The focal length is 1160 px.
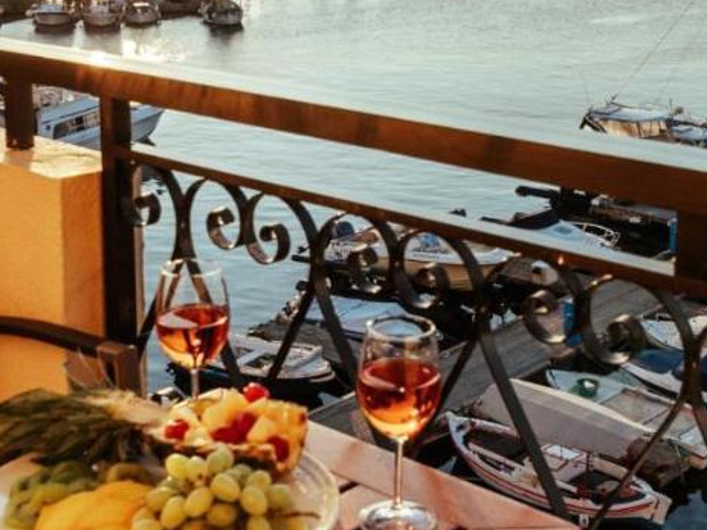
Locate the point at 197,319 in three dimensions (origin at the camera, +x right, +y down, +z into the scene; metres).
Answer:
(-0.24, 0.08, 1.90)

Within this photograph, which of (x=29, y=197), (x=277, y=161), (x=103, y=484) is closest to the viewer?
(x=103, y=484)

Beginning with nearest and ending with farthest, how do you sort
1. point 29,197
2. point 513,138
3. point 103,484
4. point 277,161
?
point 103,484 → point 513,138 → point 29,197 → point 277,161

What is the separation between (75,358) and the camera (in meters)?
1.98

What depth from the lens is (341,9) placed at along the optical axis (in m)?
48.0

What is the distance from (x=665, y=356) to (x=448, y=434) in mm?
5849

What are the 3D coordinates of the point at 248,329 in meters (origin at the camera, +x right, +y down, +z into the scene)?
(-1.91, 1.17, 22.46)

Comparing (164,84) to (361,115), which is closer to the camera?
(361,115)

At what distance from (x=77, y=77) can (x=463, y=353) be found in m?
1.01

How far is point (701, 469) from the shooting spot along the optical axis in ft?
62.5

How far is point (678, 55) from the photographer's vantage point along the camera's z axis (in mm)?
41892

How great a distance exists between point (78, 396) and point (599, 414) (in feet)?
54.0

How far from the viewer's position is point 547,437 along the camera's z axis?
17.6 m

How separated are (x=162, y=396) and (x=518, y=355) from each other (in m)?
16.3

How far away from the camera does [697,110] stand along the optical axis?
1408 inches

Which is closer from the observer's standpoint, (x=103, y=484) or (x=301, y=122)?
(x=103, y=484)

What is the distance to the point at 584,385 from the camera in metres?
19.0

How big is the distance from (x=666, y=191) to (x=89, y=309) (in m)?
1.64

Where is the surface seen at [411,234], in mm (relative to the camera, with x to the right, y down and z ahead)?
(106, -55, 2064)

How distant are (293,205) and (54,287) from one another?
2.78ft

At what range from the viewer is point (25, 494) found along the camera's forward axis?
1493 millimetres

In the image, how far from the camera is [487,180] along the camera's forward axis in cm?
3375

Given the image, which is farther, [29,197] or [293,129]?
[29,197]
